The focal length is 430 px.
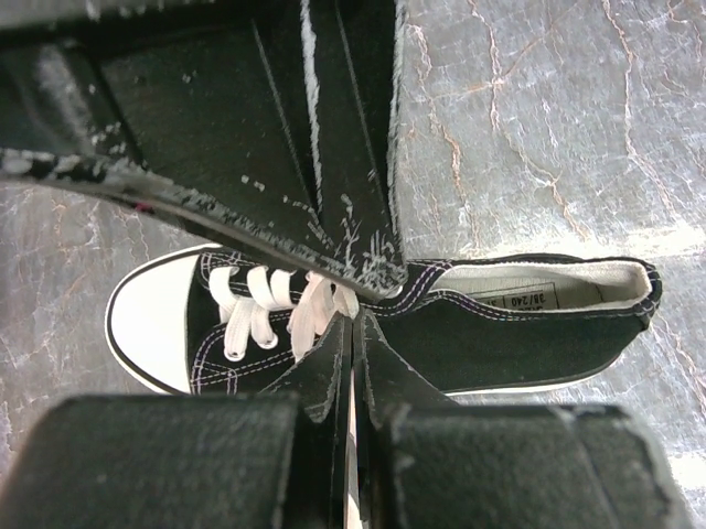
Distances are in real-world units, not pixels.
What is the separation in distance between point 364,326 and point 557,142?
0.582ft

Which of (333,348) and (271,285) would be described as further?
(271,285)

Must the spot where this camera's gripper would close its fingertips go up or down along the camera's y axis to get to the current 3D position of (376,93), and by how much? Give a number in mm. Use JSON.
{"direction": "up", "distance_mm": 57}

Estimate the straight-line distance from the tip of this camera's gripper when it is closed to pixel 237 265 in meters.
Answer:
0.08

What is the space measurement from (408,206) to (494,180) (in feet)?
0.16

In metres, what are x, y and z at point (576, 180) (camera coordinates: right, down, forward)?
(0.117, -0.047, 0.233)

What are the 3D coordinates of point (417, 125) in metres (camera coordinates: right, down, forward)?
(0.034, -0.084, 0.256)

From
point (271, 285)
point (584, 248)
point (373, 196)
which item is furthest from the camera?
point (584, 248)

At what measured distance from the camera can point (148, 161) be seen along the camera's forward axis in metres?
0.07

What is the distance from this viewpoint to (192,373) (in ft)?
0.68

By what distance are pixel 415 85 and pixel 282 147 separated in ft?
0.66

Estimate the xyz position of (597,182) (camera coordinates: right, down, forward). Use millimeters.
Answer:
(128, -45, 231)

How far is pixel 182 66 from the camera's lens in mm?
70

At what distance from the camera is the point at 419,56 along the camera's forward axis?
10.44 inches

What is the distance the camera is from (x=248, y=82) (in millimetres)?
79

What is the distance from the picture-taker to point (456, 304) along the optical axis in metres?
0.19

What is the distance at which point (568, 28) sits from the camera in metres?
0.25

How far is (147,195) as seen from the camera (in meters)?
0.07

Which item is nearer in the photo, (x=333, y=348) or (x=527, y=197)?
(x=333, y=348)

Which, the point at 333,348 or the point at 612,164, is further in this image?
the point at 612,164

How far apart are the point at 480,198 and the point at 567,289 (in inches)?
2.70

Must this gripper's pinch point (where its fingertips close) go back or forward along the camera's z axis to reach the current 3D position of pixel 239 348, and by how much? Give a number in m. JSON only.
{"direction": "forward", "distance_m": 0.049}

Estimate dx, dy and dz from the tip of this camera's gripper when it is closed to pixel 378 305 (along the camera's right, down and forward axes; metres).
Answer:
(0.009, -0.003, 0.019)

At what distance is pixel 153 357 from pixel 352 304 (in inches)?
4.56

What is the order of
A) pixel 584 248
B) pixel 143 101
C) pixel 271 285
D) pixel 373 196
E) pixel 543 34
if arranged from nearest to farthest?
pixel 143 101 → pixel 373 196 → pixel 271 285 → pixel 584 248 → pixel 543 34

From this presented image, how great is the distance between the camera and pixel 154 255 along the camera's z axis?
0.885 ft

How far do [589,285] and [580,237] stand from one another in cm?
4.2
